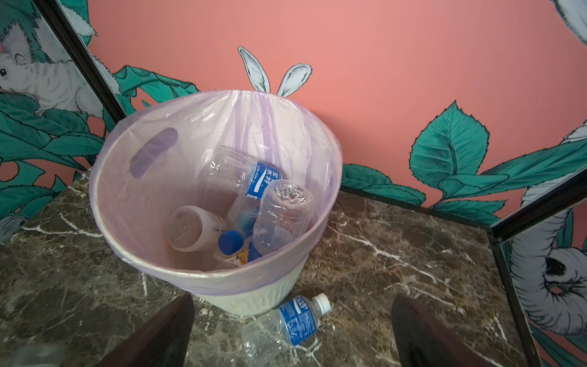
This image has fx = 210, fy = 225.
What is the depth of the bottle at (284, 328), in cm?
37.1
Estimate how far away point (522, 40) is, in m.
0.319
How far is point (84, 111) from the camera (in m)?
0.603
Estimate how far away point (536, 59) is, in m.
0.328
